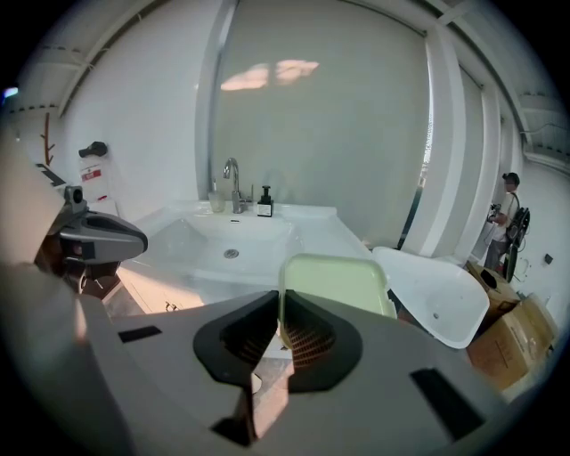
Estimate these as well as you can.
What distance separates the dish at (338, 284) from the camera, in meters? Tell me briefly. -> The dish at (338, 284) has a depth from the camera of 0.125 m.
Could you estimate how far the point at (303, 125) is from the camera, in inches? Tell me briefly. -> The point at (303, 125) has a depth from the camera of 26.7 in.
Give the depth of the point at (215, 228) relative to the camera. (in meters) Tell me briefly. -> Looking through the camera, the point at (215, 228) is about 0.628 m away.
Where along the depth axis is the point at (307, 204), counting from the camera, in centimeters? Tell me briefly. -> The camera is separated from the point at (307, 204) by 86.7 cm.
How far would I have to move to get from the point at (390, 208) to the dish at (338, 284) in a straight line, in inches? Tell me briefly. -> The 3D distance between the point at (390, 208) and the dish at (338, 284) comes to 41.5 in.
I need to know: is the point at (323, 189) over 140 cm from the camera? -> no
